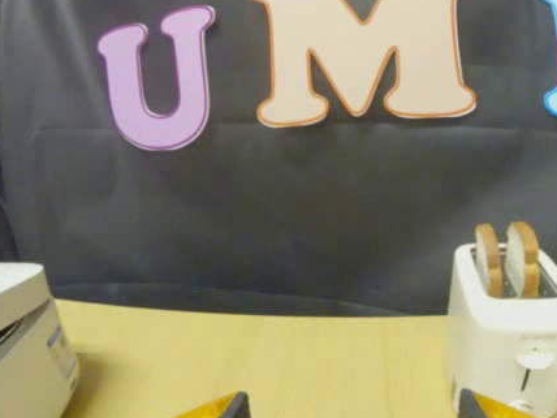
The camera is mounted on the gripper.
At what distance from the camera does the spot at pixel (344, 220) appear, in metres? 0.740 m
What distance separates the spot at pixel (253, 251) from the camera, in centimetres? 80.8 cm
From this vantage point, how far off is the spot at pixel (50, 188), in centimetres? 82.3 cm
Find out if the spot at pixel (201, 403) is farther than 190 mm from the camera yes
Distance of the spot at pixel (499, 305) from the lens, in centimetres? 34.6 cm
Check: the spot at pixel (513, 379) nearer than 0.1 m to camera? no
